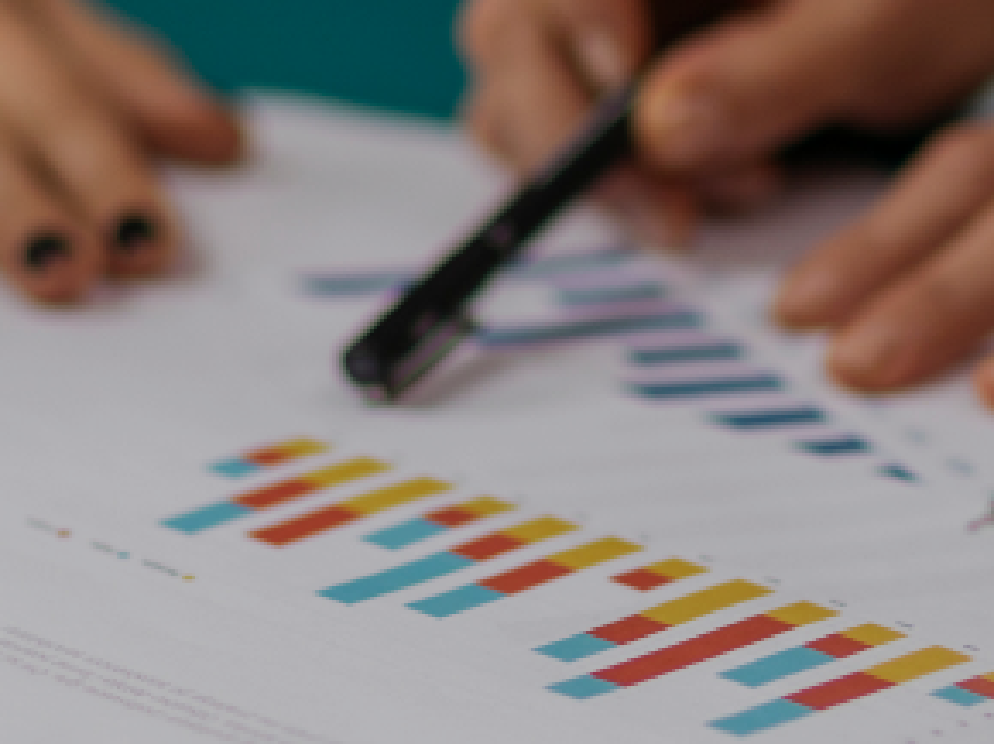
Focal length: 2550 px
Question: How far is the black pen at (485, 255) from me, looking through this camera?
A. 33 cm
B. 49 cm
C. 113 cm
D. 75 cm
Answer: B

